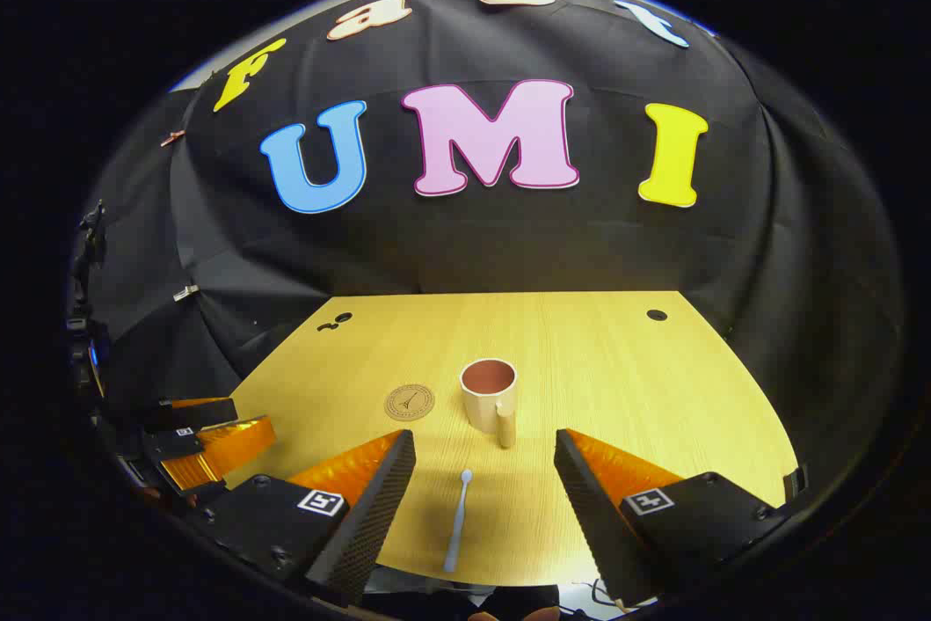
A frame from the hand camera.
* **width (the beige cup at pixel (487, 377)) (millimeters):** 63
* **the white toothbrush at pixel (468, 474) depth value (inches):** 11.8
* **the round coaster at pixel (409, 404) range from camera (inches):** 17.0
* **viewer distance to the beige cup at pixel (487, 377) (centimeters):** 38.4
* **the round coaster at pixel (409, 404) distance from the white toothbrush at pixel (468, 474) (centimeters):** 17.7
